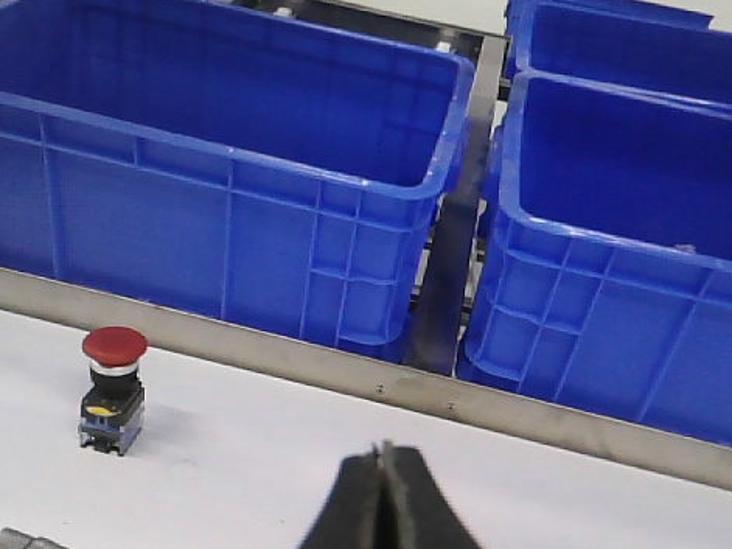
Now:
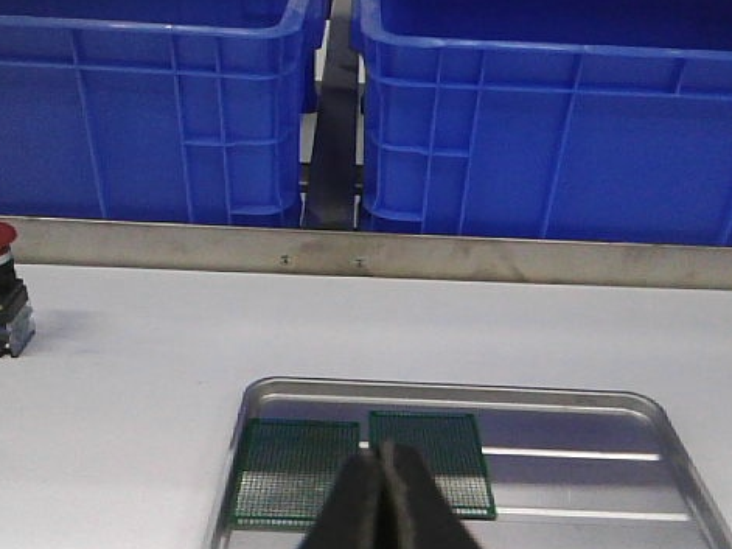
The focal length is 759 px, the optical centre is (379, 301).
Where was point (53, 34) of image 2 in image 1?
[214, 160]
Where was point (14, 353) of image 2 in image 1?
[121, 451]
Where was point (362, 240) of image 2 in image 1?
[458, 387]
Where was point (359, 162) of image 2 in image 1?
[468, 294]
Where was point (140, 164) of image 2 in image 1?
[265, 279]
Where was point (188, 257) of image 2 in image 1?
[290, 368]
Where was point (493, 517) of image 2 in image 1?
out of view
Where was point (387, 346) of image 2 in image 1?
[466, 511]
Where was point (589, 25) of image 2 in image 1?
[720, 190]
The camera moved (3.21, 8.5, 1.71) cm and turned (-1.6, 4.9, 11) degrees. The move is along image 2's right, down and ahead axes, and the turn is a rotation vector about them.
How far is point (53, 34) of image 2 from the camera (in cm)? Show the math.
Match in image 1: (214, 160)
Lens distortion: small
With the camera's turn undone = (214, 160) rotated by (1.6, -4.9, -11) degrees = (117, 176)
Parallax in y = 176 - 34 = 142 px
Pixels from centre = 176 - 301 = -125 px
Depth = (focal length * move down - pixels from centre * move ahead) / parallax = (759 * 8.5 - (-125) * 1.71) / 142 = (6451.5 - (-213.75)) / 142 = 6665.25 / 142 = 46.9 cm
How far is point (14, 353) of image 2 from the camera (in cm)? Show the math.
Match in image 1: (121, 451)
Lens distortion: small
With the camera's turn undone = (121, 451) rotated by (1.6, -4.9, -11) degrees = (81, 487)
Parallax in y = 487 - 353 = 134 px
Pixels from centre = 487 - 301 = 186 px
Depth = (focal length * move down - pixels from centre * move ahead) / parallax = (759 * 8.5 - 186 * 1.71) / 134 = (6451.5 - 318.06) / 134 = 6133.44 / 134 = 45.8 cm
